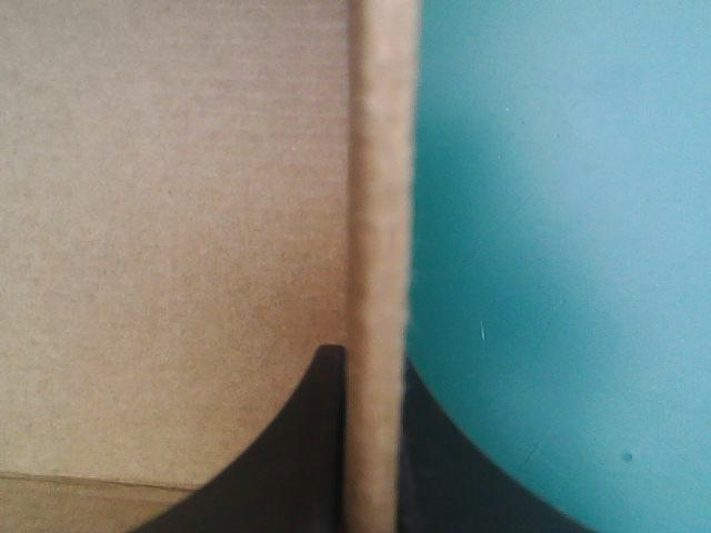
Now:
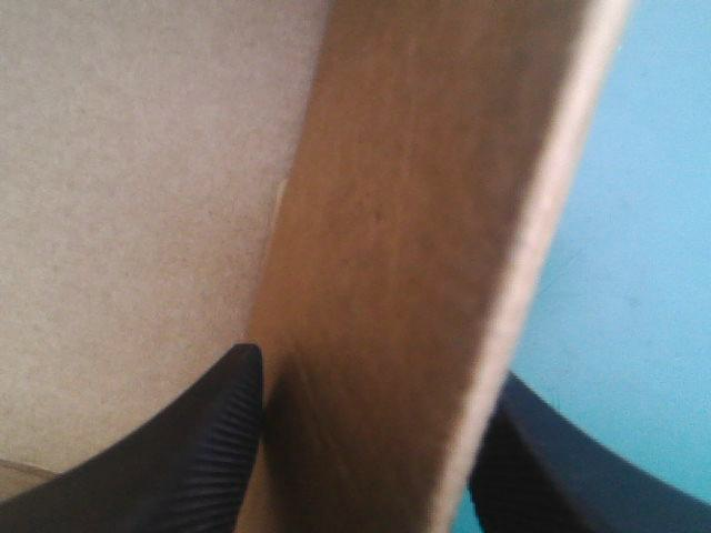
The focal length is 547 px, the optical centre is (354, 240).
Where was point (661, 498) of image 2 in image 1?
on the gripper
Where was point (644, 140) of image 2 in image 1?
[535, 158]
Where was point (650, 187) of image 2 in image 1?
[541, 187]
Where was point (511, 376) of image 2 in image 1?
on the gripper
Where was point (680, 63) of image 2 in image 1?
[553, 113]
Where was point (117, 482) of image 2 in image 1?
on the gripper
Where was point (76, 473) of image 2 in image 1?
on the gripper
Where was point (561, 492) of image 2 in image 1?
on the gripper
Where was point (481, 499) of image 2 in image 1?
on the gripper
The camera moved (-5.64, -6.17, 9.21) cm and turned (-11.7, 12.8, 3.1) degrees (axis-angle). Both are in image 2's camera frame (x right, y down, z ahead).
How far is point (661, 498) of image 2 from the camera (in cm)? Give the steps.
Match in image 1: it moves with the camera, so can't triangulate
Estimated depth ≈ 6.8 cm
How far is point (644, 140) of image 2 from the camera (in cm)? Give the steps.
Match in image 1: (535, 158)
Lens distortion: small
With the camera's turn undone = (535, 158) rotated by (11.7, -12.8, -3.1) degrees = (405, 38)
Disparity in x = 405 − 644 = -239 px
Pixels from centre = 405 − 354 = 51 px
Depth = (focal length × move right − pixels from centre × move ahead) ÷ disparity = (547 × (-5.64) − 51 × 9.21) ÷ (-239) = (-3085.08 − 469.71) ÷ (-239) = -3554.79 ÷ (-239) = 14.9 cm
